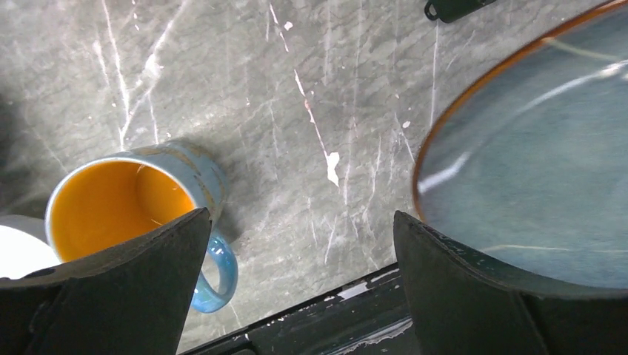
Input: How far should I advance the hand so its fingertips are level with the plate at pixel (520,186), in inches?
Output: 1.1
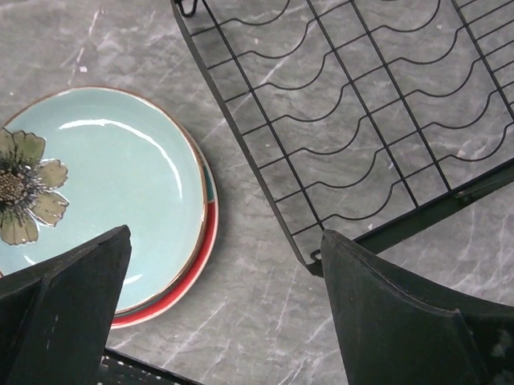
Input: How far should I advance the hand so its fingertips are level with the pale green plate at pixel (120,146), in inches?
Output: 5.9
